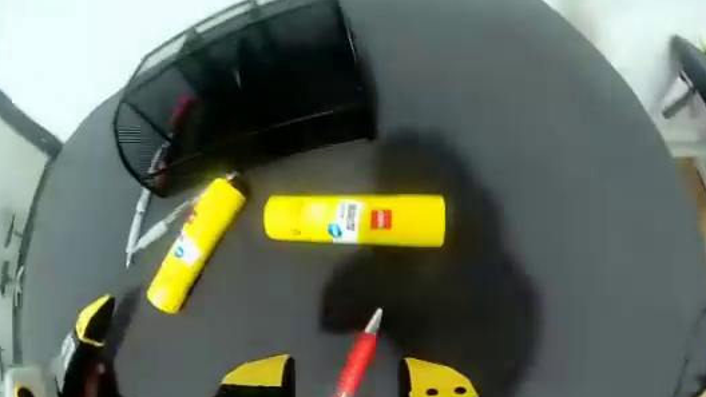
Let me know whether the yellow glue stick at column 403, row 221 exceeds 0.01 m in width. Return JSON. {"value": true}
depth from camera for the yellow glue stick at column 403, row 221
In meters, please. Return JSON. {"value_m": 0.156}
